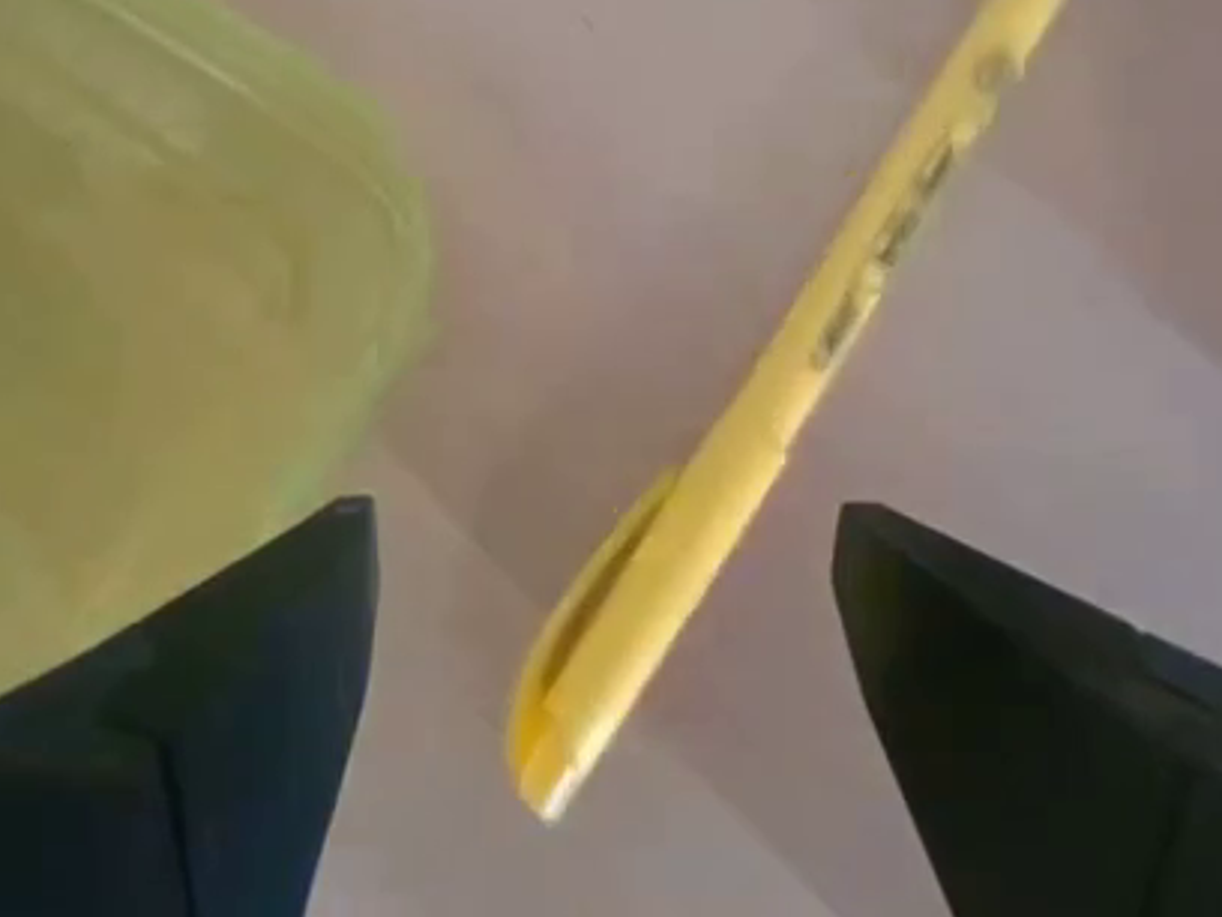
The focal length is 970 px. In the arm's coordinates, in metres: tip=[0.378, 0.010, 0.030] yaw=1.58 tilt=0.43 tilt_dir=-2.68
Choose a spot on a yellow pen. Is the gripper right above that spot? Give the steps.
Yellow pen: pixel (618, 618)
Where the gripper would land: (638, 508)
Offset right in the picture ≈ -0.002 m
Offset up in the picture ≈ -0.015 m
Picture right, in the arm's axes = (cos(yaw), sin(yaw)) = (cos(1.58), sin(1.58)) = (-0.009, 1.000)
Picture up, in the arm's axes = (-sin(yaw), cos(yaw)) = (-1.000, -0.009)
Move = offset right × picture right + offset up × picture up = -0.002 × (-0.009, 1.000) + (-0.015) × (-1.000, -0.009) = (0.015, -0.002) m
New position = tip + move = (0.378, 0.010) + (0.015, -0.002) = (0.393, 0.008) m
Length of the move = √(0.015² + (-0.002)²) = 0.015 m
Lined up (within 0.02 m)? 0.015 < 0.02, so yes
